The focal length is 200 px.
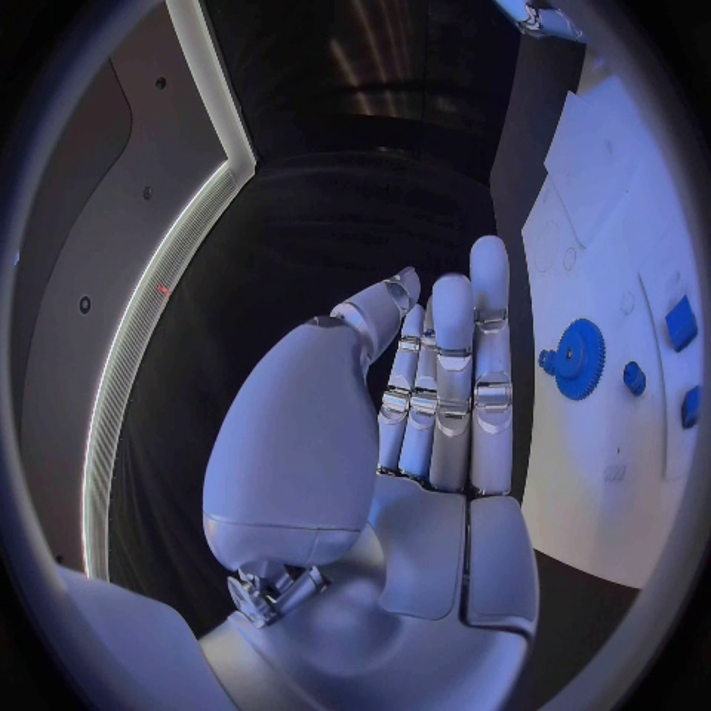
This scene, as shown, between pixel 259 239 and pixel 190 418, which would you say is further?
pixel 259 239

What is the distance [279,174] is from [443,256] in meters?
1.10

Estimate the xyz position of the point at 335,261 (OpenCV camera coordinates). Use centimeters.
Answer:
(-8.6, -28.7, 72.6)

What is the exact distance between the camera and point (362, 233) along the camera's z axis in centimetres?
75.1

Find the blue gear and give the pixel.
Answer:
(578,357)

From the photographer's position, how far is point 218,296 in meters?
0.79

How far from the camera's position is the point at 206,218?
37.38 inches

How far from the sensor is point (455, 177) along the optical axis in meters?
0.79

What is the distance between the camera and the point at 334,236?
0.77 metres

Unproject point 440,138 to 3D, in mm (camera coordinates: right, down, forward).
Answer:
(424, -902, 757)

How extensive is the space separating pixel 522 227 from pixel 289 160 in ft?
4.58

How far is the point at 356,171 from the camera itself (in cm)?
89.5

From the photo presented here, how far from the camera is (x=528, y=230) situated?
259mm

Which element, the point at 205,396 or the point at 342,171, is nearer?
the point at 205,396

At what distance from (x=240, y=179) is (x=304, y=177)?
0.56 meters

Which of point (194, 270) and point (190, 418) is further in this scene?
point (194, 270)

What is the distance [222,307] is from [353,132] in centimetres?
103.7

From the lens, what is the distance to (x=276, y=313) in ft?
2.30
